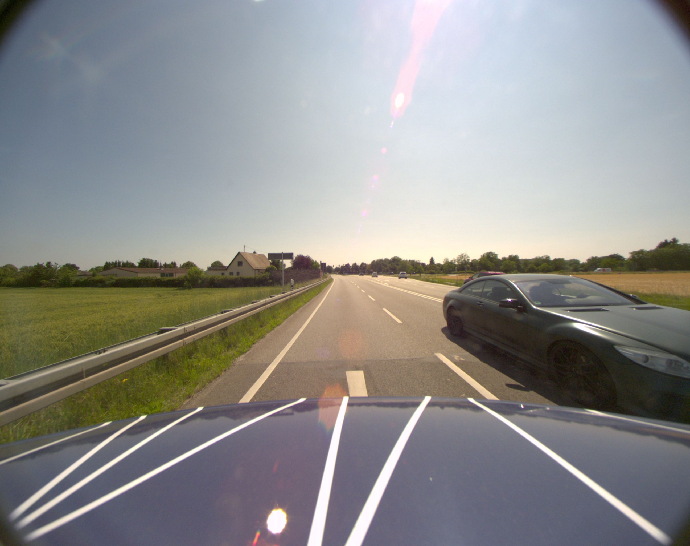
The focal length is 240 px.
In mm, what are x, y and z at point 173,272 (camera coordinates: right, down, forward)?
(-49010, -1026, 68906)

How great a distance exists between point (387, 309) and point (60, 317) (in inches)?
790

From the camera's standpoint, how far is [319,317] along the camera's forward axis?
30.7ft

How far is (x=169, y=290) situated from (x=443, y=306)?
47.2 m

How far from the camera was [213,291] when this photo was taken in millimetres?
37215

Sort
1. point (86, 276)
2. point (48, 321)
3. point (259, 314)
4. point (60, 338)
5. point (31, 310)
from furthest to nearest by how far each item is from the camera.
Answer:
1. point (86, 276)
2. point (31, 310)
3. point (48, 321)
4. point (60, 338)
5. point (259, 314)

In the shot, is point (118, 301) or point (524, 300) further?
point (118, 301)

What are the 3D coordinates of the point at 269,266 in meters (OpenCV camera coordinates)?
(-19.03, -2.26, 60.17)

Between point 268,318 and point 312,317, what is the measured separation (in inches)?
72.3

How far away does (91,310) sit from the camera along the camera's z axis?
17.4 meters

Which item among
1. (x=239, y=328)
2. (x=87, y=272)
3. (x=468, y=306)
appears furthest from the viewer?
(x=87, y=272)

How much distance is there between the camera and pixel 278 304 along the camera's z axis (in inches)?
371

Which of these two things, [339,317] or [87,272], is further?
[87,272]

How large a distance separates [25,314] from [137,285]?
129 ft

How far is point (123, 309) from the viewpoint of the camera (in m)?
18.0

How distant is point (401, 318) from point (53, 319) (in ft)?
67.1

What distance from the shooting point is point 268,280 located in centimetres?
4121

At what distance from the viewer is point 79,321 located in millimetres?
12428

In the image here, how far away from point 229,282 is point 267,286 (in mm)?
8299

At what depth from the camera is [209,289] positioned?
41.4 m

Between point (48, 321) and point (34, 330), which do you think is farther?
point (48, 321)

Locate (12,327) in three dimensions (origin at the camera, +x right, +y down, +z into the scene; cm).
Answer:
(-1783, 274, 1296)

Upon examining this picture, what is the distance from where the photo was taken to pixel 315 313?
10.4 m
